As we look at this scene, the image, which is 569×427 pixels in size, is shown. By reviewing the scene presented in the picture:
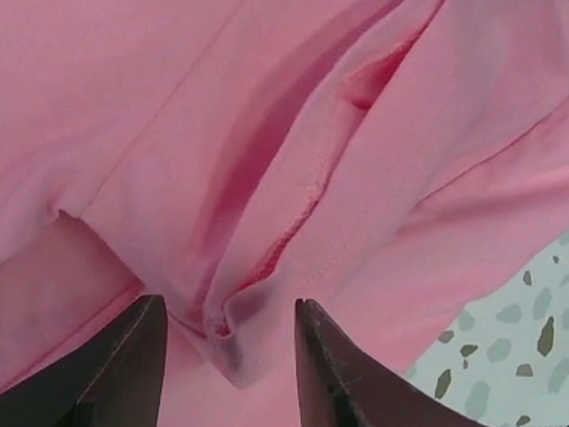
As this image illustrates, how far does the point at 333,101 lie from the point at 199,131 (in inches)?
1.79

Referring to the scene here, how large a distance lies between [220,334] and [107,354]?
0.225 ft

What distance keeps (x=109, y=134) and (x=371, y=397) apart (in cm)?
10.2

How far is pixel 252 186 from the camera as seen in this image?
7.00 inches

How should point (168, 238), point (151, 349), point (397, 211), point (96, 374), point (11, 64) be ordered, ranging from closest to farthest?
point (96, 374)
point (151, 349)
point (11, 64)
point (168, 238)
point (397, 211)

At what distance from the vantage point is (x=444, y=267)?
0.239 meters

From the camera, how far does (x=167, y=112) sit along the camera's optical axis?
16.2 cm

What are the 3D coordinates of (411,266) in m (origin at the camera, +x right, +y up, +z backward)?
(0.049, -0.020, -0.232)

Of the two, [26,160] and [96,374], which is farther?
[26,160]

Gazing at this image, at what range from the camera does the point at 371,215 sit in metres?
0.190

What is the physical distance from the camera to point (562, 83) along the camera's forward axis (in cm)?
24.1

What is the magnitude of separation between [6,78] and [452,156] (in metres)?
0.151

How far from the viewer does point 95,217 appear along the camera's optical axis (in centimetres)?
15.2

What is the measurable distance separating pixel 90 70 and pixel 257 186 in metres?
0.057

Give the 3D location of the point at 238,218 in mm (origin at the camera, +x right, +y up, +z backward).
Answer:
(-13, -2, -172)

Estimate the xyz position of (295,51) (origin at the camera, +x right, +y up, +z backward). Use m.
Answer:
(0.003, 0.051, -0.185)

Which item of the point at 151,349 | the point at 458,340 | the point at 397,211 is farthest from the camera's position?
the point at 458,340

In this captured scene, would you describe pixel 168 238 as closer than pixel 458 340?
Yes

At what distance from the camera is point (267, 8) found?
177mm

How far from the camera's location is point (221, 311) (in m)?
0.166

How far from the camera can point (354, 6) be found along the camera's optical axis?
0.192 m

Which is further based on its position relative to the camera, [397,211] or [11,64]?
[397,211]

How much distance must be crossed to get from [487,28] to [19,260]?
0.173 metres
